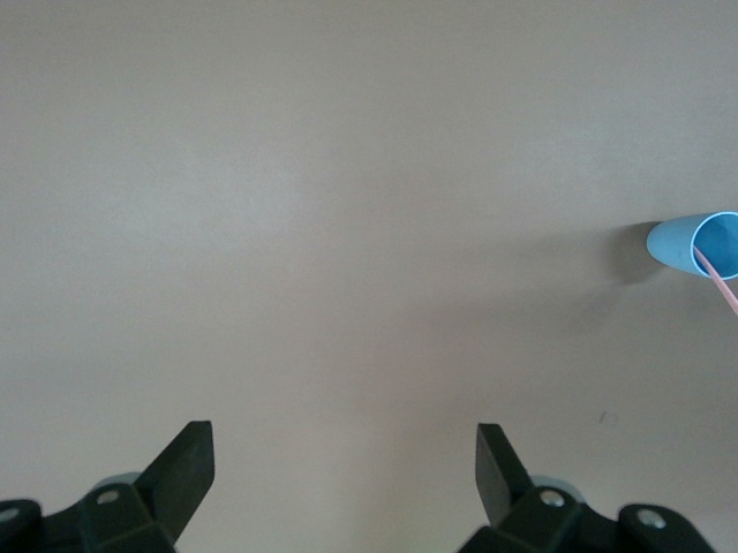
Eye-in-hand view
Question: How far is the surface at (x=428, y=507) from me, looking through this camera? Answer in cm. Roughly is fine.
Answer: 66 centimetres

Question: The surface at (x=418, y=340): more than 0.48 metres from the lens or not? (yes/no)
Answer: yes

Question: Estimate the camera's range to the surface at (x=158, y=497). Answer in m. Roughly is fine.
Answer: 0.12 metres

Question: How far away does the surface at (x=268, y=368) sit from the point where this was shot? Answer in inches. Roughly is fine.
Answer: 25 inches

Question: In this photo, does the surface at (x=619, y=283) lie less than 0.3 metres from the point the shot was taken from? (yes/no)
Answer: no

